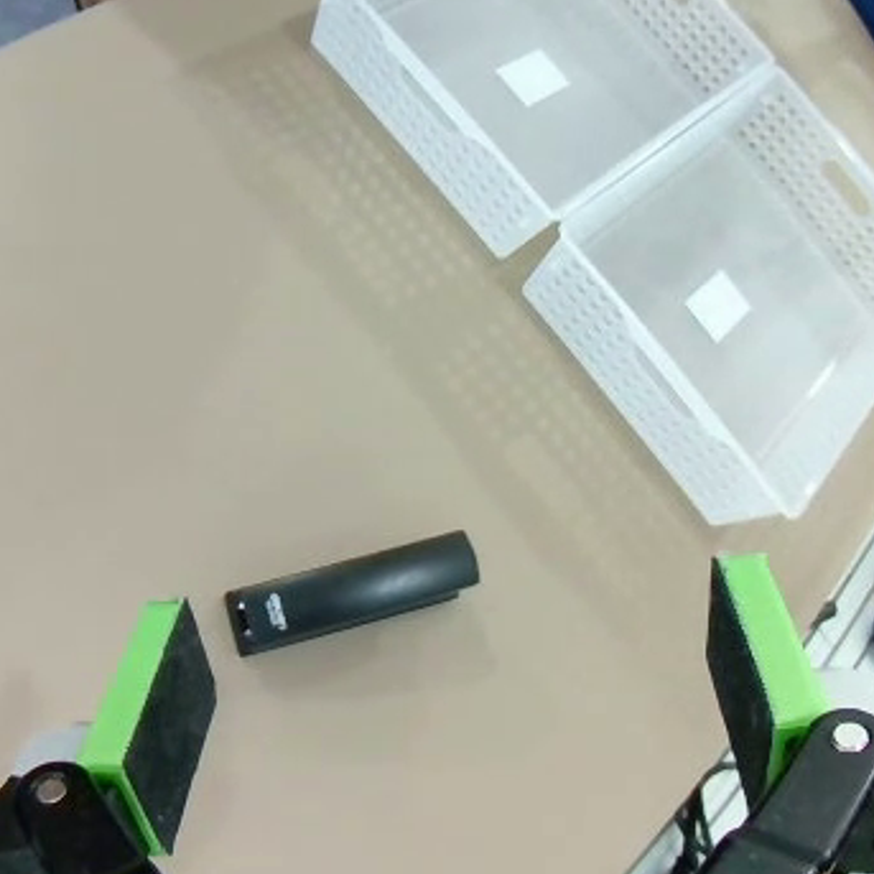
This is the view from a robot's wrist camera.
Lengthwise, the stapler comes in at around 12.0 centimeters.
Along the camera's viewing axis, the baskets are 54.8 centimeters out.
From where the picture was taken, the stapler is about 41.6 centimeters away.
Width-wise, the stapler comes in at 3.1 centimeters.
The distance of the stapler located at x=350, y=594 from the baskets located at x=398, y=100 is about 29.5 centimeters.
